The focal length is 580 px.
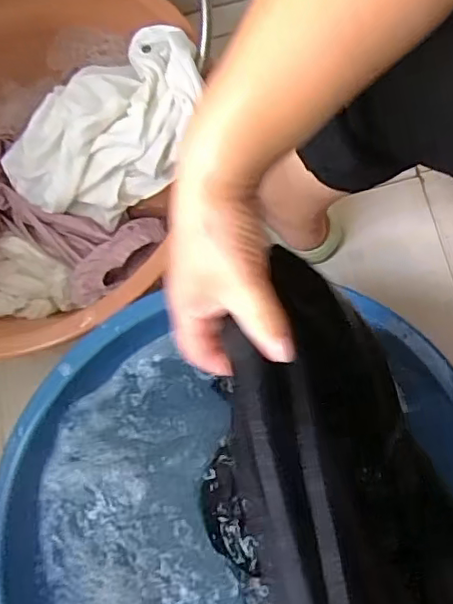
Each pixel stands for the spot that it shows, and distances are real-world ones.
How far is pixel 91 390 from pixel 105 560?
0.17 meters

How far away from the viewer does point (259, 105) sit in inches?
11.86

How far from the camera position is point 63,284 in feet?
2.45

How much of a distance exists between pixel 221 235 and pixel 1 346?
0.43 m

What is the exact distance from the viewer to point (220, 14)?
91.0cm

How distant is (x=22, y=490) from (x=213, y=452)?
0.630ft

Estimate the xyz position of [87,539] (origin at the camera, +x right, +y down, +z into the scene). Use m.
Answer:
(-0.131, 0.241, 0.633)

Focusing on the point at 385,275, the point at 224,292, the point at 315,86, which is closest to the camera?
the point at 315,86

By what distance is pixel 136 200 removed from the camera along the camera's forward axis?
0.72m

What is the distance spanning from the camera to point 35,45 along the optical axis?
2.768 feet

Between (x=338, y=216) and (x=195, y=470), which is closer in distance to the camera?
(x=195, y=470)

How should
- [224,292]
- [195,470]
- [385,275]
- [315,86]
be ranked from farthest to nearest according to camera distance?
[385,275] > [195,470] > [224,292] > [315,86]

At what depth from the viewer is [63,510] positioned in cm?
64.0

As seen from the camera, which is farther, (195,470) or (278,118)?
(195,470)

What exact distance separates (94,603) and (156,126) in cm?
50.2

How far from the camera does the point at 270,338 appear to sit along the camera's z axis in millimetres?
331

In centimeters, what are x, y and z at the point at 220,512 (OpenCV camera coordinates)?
(0.0, 21.3, 60.4)

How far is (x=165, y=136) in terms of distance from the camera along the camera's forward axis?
2.230 feet

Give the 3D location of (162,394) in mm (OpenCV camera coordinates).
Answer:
(-61, 100, 657)

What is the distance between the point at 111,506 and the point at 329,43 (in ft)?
1.68

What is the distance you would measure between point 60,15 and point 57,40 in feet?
0.12

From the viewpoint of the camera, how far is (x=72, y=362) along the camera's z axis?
63.7 centimetres
